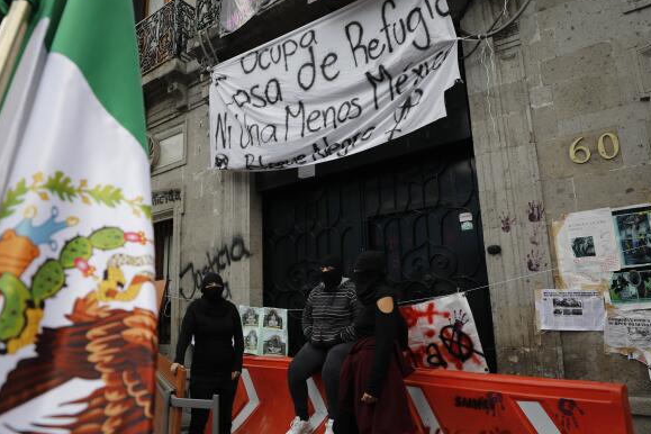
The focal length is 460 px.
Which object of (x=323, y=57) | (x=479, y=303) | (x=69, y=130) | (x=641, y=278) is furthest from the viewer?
(x=323, y=57)

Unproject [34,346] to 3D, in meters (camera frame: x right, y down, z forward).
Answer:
(-0.59, 0.27, 0.94)

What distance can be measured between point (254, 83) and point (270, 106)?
50 cm

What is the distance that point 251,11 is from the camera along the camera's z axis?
21.8 feet

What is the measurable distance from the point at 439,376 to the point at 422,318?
1.16 metres

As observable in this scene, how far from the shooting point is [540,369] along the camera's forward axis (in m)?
4.27

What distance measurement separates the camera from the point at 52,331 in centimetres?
98

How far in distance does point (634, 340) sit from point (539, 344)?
0.76 m

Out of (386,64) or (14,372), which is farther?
(386,64)

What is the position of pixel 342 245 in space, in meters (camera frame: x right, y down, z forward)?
(0.24, 0.40, 6.41)

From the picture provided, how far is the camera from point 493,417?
11.0 ft

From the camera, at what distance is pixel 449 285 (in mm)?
5282

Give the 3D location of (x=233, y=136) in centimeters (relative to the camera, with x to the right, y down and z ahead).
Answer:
(-137, -119, 693)

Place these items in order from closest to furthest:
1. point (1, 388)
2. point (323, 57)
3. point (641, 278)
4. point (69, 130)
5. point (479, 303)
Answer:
point (1, 388) < point (69, 130) < point (641, 278) < point (479, 303) < point (323, 57)

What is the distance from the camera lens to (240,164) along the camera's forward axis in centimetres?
679

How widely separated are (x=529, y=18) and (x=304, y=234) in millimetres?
3928

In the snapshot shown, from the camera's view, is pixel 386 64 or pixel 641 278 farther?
pixel 386 64

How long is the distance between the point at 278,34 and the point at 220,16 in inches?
40.5

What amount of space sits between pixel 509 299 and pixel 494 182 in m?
1.21

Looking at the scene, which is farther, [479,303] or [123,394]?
[479,303]

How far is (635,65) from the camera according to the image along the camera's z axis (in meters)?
4.26

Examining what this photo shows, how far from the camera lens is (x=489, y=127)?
5000 mm

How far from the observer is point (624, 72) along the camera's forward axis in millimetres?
4307
